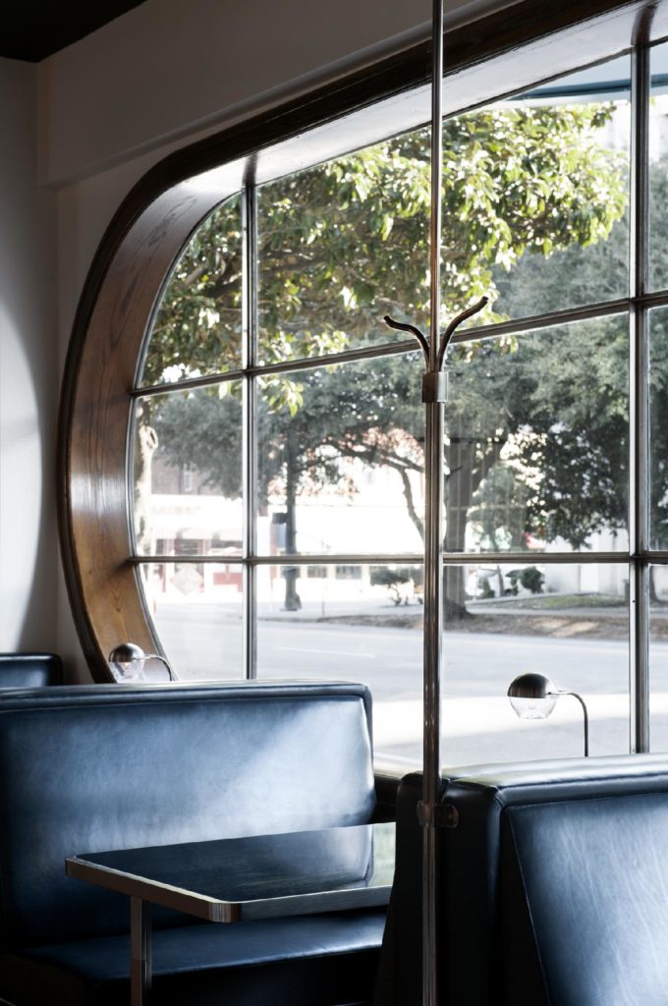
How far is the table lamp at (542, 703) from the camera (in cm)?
287.3
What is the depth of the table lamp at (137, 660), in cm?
415.2
